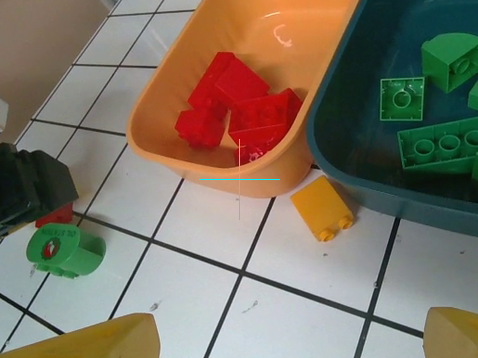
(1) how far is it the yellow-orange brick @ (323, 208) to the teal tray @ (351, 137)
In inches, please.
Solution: 2.4
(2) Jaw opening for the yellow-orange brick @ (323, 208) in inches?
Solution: 1.2
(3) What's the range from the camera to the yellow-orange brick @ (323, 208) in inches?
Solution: 10.4
